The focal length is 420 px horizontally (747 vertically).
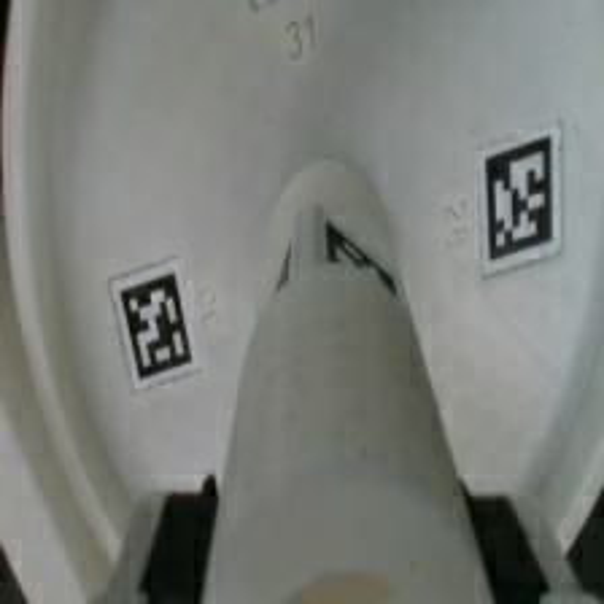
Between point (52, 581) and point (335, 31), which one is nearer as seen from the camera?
point (335, 31)

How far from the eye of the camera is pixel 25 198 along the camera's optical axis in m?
0.132

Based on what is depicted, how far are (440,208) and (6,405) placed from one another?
0.147 meters

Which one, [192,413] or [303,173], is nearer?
[303,173]

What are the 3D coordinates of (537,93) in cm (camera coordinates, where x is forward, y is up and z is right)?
(13.0, 3.5, 7.0)

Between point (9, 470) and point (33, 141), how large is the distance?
0.211ft

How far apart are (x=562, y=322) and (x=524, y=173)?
0.034 meters

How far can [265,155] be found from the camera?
136mm

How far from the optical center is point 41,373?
14.5 cm

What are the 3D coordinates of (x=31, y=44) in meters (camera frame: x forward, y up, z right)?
(0.122, 0.041, -0.079)

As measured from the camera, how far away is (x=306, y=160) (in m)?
0.136

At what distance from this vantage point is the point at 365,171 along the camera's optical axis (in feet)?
0.448

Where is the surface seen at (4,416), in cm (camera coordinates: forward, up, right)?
(14.0, -2.2, -10.0)

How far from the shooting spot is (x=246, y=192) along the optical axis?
139 mm

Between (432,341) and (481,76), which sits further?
(432,341)

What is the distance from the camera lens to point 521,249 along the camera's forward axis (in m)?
0.141

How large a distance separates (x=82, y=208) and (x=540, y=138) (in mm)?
147

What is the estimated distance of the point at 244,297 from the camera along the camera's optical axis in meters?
0.147

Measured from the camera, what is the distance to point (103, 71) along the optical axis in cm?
13.1

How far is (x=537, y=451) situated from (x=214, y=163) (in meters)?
0.129
